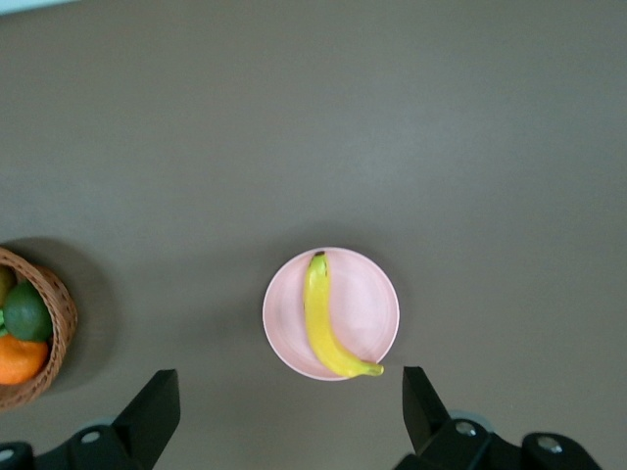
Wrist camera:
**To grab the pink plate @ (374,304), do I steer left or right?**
Right

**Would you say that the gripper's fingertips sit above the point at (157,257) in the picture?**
No

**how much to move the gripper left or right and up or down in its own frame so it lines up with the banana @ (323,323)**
0.025m right, 0.108m down

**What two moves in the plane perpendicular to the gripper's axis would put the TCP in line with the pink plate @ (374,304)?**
0.101m right, 0.085m down

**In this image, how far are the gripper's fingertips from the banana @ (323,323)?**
0.384m

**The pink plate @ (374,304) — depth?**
0.558m

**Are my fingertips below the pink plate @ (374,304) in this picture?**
Yes

